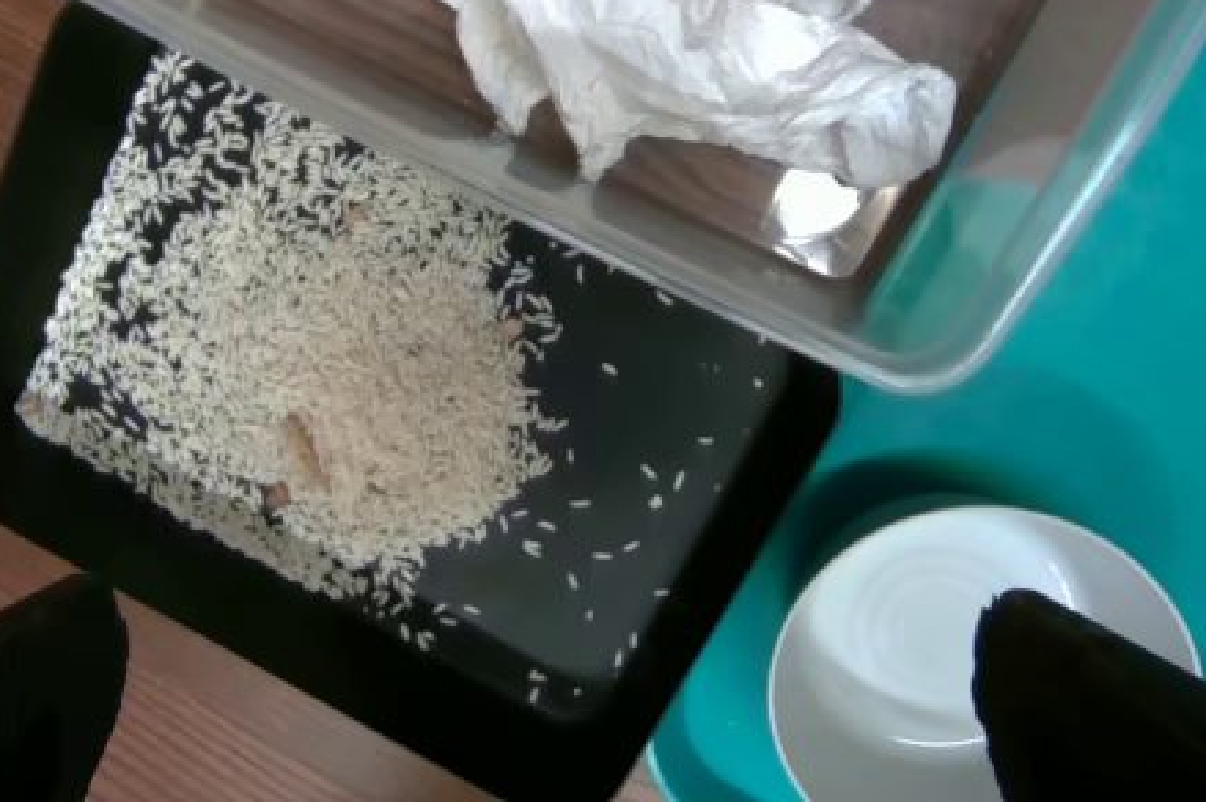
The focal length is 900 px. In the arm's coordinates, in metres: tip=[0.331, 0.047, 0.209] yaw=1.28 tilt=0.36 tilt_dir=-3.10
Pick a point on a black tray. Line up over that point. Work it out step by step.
Black tray: pixel (556, 748)
Where the gripper would land: (630, 334)
Offset right in the image ≈ -0.024 m
Offset up in the image ≈ -0.152 m
Image right, in the arm's axes = (cos(yaw), sin(yaw)) = (cos(1.28), sin(1.28)) = (0.287, 0.958)
Image up, in the arm's axes = (-sin(yaw), cos(yaw)) = (-0.958, 0.287)
Move = offset right * image right + offset up * image up = -0.024 * (0.287, 0.958) + (-0.152) * (-0.958, 0.287) = (0.139, -0.067) m
New position = tip + move = (0.331, 0.047) + (0.139, -0.067) = (0.470, -0.020) m
Distance to move = sqrt(0.139^2 + (-0.067)^2) = 0.154 m
Already lined up (within 0.02 m)? 0.154 >= 0.02, so no
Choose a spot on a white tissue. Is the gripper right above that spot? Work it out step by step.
White tissue: pixel (701, 48)
Where the gripper would land: (630, 334)
Offset right in the image ≈ 0.020 m
Offset up in the image ≈ 0.087 m
Image right, in the arm's axes = (cos(yaw), sin(yaw)) = (cos(1.28), sin(1.28)) = (0.287, 0.958)
Image up, in the arm's axes = (-sin(yaw), cos(yaw)) = (-0.958, 0.287)
Move = offset right * image right + offset up * image up = 0.020 * (0.287, 0.958) + 0.087 * (-0.958, 0.287) = (-0.078, 0.044) m
New position = tip + move = (0.331, 0.047) + (-0.078, 0.044) = (0.253, 0.091) m
Distance to move = sqrt((-0.078)^2 + 0.044^2) = 0.090 m
Lined up (within 0.02 m)? 0.090 >= 0.02, so no
